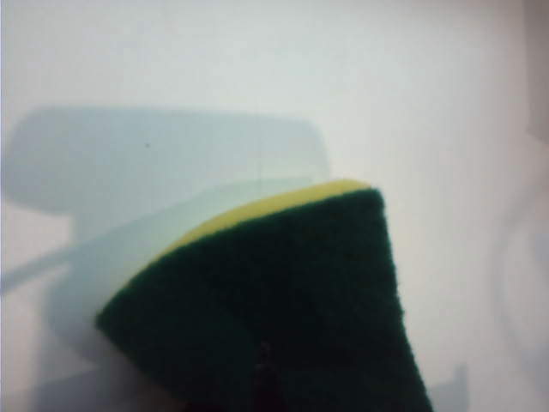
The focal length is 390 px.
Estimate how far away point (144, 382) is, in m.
0.098
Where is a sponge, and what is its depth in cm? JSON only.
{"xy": [290, 270], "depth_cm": 8.6}
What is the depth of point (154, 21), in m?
0.100
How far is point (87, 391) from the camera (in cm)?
9.3
